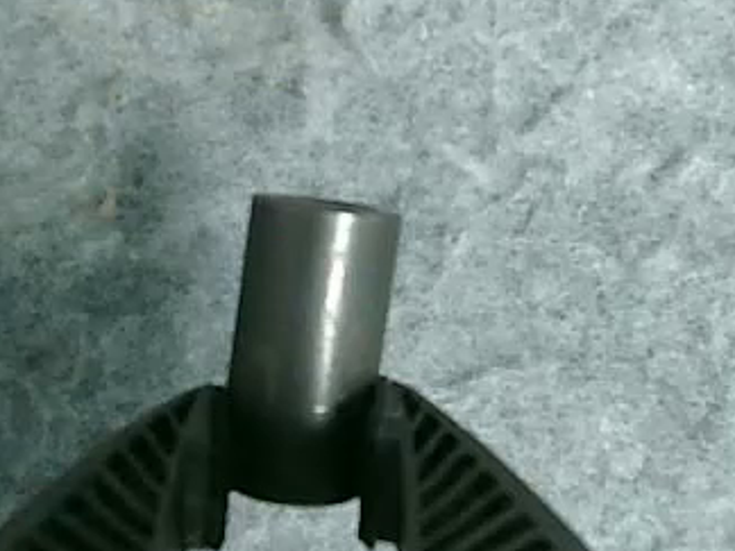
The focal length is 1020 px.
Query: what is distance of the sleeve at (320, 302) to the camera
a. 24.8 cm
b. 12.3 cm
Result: b. 12.3 cm
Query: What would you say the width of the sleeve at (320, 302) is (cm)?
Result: 1.9 cm
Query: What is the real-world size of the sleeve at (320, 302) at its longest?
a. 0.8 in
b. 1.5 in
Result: b. 1.5 in
